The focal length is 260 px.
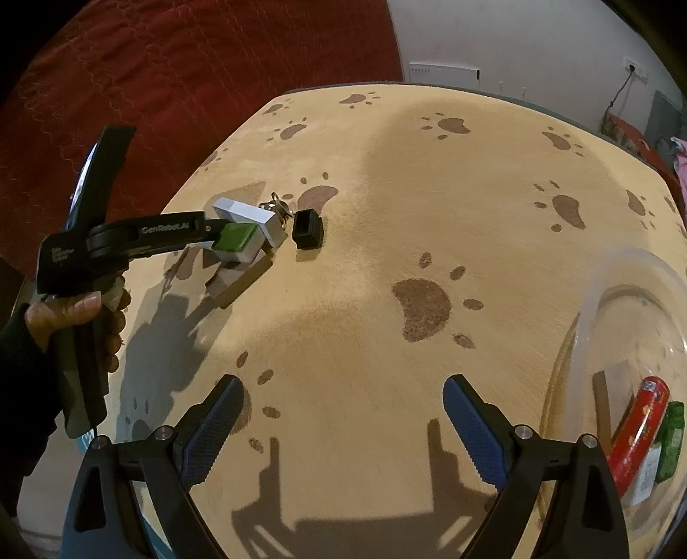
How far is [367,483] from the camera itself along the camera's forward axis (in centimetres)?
13.2

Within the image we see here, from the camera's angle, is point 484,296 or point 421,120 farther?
point 421,120

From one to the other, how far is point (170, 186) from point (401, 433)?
1.494ft

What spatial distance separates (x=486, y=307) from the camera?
0.158 meters

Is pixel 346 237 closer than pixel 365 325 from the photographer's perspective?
No

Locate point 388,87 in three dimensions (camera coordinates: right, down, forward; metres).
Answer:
(0.071, -0.348, 0.322)

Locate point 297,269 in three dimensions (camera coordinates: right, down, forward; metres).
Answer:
(-0.037, -0.026, 0.207)

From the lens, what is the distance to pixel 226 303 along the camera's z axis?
20.7 centimetres

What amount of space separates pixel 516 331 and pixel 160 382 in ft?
0.971

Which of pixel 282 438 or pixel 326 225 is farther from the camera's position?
pixel 326 225

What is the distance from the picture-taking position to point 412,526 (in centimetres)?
11.3

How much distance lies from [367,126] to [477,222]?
0.631ft

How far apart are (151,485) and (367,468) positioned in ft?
0.407

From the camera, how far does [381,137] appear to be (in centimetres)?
25.7

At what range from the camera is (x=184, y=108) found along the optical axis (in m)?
0.287

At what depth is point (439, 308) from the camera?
0.166m

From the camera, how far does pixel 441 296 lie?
6.66 inches

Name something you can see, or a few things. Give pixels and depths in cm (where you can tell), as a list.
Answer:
- green box (236, 237): 19.7 cm
- black cap (307, 227): 20.1 cm
- clear plastic bowl (576, 344)
- green bottle (670, 443)
- red can (635, 434)
- key ring (277, 209)
